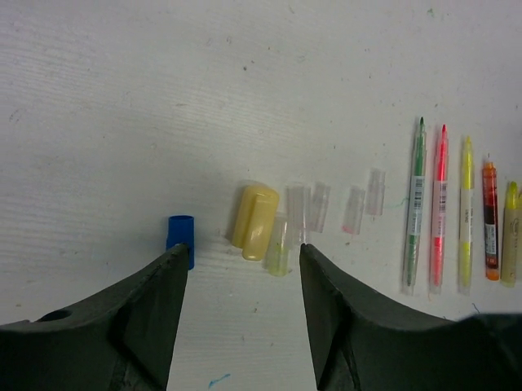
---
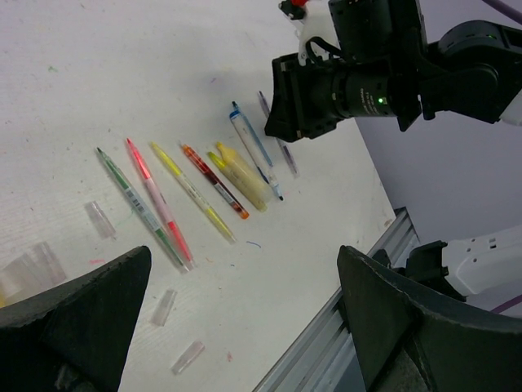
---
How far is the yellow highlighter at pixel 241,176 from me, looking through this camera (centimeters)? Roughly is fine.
40 cm
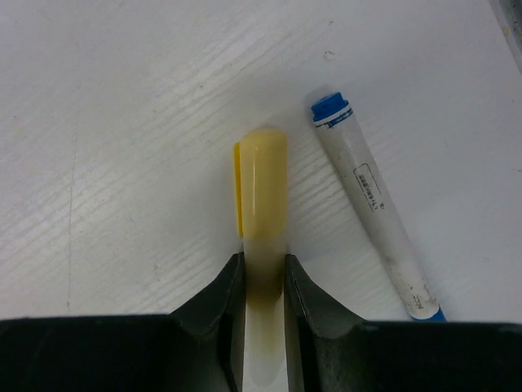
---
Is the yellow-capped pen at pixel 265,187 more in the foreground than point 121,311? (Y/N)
Y
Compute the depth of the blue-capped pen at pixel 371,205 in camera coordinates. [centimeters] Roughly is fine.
14 cm
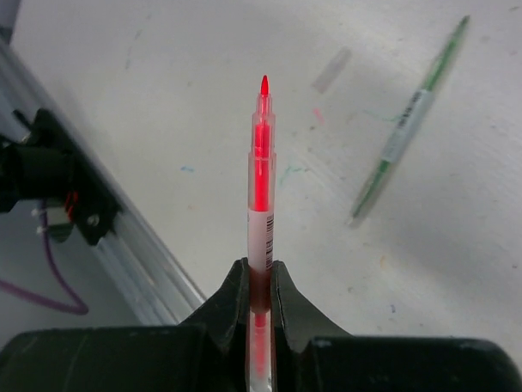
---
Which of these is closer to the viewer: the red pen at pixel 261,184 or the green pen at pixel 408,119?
the red pen
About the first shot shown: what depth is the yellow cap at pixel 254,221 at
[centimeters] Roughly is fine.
19 cm
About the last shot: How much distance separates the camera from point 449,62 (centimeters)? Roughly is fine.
20 cm
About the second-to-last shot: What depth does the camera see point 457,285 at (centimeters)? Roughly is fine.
16 cm
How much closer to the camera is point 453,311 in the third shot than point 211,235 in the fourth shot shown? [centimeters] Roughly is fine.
15 cm
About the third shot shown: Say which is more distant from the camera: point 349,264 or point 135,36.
point 349,264
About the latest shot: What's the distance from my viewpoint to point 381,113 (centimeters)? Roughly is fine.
23 cm
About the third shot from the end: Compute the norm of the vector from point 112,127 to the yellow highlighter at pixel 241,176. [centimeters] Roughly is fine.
16 cm
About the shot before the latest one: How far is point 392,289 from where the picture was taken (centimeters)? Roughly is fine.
16 cm
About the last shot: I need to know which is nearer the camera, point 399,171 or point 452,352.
point 452,352
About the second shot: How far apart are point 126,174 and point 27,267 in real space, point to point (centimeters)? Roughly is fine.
11 cm
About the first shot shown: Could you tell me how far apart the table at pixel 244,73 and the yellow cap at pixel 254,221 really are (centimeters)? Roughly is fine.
9 cm
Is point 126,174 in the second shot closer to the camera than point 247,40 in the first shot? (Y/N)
N
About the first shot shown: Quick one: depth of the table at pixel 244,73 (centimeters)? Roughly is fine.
19 cm
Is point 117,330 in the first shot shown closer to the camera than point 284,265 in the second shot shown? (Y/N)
Y
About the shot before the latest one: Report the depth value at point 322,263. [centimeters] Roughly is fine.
16 cm
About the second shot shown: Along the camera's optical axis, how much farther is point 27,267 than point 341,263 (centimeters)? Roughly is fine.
9 cm
